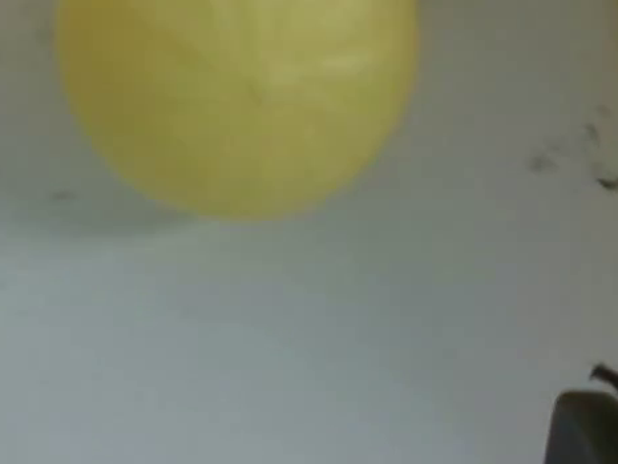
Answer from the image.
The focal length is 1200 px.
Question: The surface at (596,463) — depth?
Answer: The depth is 10.6 cm.

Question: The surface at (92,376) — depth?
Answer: The depth is 20.2 cm.

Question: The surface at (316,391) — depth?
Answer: The depth is 20.9 cm.

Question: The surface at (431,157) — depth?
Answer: The depth is 20.6 cm.

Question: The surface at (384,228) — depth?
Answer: The depth is 20.7 cm.

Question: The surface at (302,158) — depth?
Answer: The depth is 16.6 cm.

